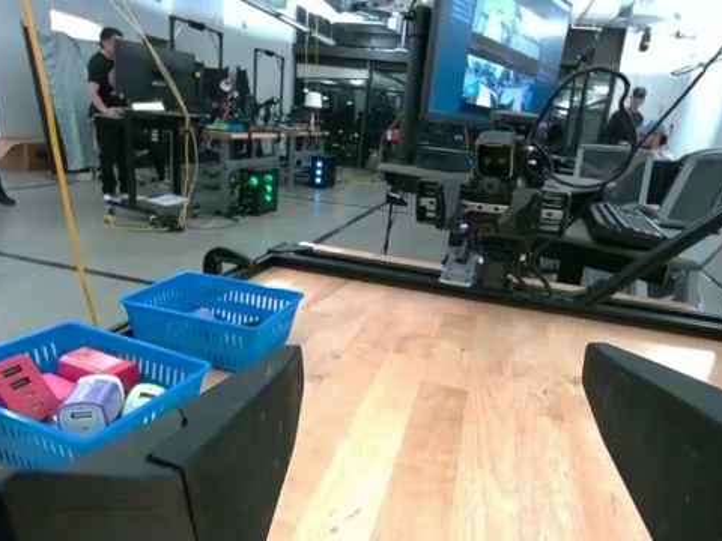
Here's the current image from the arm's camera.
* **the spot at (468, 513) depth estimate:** 13 inches
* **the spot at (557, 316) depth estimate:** 27 inches
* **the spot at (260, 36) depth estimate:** 186 inches
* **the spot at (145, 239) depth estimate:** 139 inches
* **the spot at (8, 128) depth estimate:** 184 inches
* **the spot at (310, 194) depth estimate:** 208 inches
